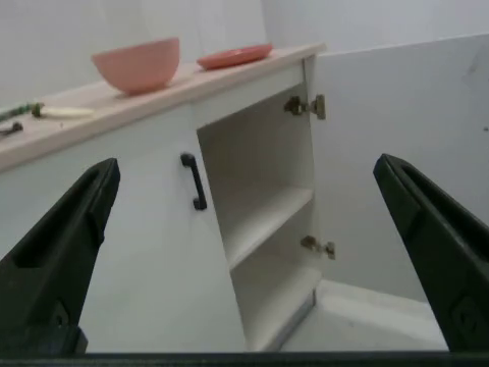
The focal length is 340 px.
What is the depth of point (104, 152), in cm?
45.1
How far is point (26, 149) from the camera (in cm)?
37.4
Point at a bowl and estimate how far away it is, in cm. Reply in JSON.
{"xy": [138, 67], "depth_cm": 51.8}
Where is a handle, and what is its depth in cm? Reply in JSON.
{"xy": [189, 163], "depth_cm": 54.5}
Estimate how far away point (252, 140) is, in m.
0.95
